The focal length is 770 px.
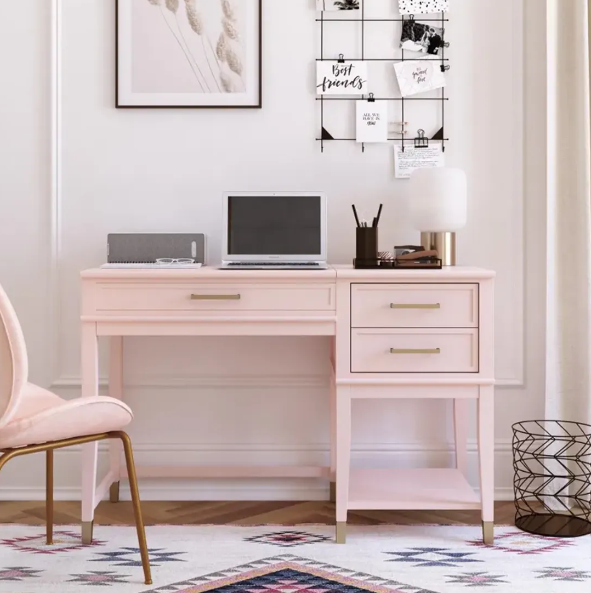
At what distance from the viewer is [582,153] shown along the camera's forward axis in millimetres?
2562

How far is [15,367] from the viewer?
5.49 feet

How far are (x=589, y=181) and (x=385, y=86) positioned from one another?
77 cm

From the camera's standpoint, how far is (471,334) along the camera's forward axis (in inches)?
88.0

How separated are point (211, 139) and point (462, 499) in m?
1.46

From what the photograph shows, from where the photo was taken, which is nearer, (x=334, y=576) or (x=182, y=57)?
(x=334, y=576)

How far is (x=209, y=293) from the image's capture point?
224cm

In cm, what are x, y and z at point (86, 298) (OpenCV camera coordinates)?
(-60, 1, 222)

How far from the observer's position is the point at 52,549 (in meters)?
2.20

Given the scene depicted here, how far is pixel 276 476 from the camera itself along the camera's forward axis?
8.70 feet

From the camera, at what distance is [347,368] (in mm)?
2235

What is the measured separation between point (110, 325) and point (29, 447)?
537 millimetres

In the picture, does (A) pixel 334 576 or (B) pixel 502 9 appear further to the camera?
(B) pixel 502 9

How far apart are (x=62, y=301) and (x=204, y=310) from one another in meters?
0.73

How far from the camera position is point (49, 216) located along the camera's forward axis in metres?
2.69

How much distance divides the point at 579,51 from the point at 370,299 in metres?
1.15

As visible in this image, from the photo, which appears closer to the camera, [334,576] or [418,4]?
[334,576]

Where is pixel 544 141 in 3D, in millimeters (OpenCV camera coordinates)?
(872, -544, 2691)

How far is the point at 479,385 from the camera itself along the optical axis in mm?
2236

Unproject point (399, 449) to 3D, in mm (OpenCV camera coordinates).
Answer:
(368, 542, 2735)

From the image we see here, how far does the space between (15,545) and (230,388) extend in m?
0.86
